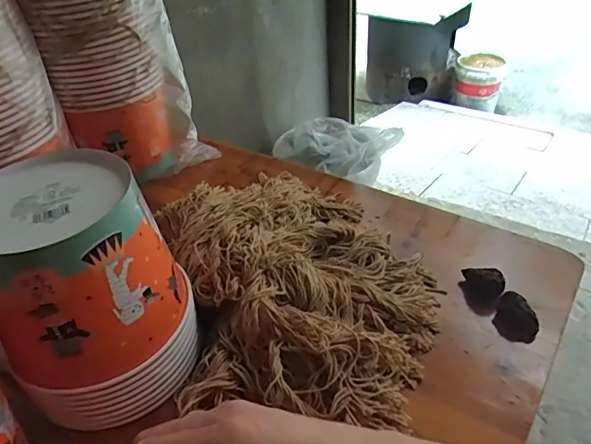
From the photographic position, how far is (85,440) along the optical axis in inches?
16.09

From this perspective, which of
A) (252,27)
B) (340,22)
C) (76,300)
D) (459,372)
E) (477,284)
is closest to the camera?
(76,300)

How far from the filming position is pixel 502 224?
5.461 feet

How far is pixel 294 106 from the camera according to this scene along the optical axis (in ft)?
4.874

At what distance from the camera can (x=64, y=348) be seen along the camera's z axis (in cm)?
35.9

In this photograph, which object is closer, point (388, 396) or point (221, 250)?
point (388, 396)

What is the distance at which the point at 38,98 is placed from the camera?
0.522 metres

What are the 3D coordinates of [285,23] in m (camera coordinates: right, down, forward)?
(-0.027, -0.548, 1.340)

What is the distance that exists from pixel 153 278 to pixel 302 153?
0.891 m

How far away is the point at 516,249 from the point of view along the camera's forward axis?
55.0cm

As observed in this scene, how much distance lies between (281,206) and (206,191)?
0.299 ft

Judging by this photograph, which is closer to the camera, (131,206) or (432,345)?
(131,206)

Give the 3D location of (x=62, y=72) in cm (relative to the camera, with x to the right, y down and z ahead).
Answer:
(-27.0, -17.3, 56.2)

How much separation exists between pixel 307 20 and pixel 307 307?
3.826ft

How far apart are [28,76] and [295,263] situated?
1.106 ft

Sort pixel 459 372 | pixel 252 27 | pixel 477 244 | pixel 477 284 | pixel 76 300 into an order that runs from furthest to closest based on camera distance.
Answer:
pixel 252 27 > pixel 477 244 > pixel 477 284 > pixel 459 372 > pixel 76 300

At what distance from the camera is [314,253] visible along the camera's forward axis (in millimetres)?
532

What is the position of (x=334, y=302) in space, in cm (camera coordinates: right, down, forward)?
(3.6, 7.5, 45.4)

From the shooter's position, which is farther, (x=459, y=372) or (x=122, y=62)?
(x=122, y=62)

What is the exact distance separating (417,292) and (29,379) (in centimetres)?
35.2

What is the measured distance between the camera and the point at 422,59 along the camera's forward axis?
274.9 cm

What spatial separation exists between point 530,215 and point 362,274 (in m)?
1.531

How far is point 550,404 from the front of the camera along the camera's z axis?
3.696 feet
